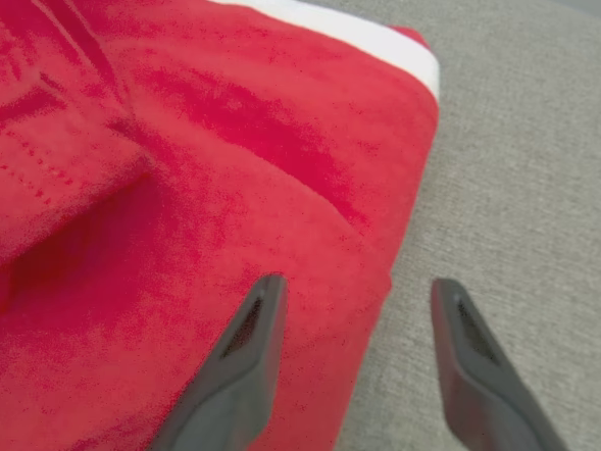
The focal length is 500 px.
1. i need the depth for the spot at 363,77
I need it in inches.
6.2 in or so.
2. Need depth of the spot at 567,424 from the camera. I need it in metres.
0.138 m, roughly.
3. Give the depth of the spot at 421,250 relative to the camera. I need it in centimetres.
About 16.7 cm.
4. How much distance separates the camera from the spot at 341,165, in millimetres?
It's about 145 mm away.
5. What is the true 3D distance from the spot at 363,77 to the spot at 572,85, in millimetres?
approx 124 mm
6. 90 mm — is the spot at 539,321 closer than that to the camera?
No
